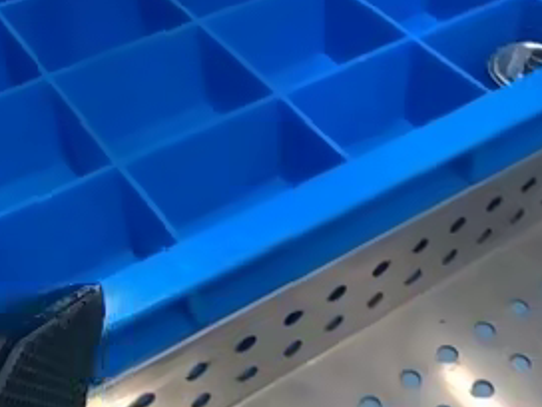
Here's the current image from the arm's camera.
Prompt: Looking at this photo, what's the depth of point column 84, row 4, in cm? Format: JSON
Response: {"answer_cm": 33.2}

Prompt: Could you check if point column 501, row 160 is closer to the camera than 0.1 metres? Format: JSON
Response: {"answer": false}

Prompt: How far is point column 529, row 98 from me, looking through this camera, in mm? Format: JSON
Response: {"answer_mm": 261}

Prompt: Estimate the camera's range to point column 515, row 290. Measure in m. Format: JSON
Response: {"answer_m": 0.284}

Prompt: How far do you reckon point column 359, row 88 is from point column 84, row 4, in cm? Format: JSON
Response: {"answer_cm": 12.1}

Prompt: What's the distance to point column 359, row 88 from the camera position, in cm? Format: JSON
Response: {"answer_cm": 30.8}

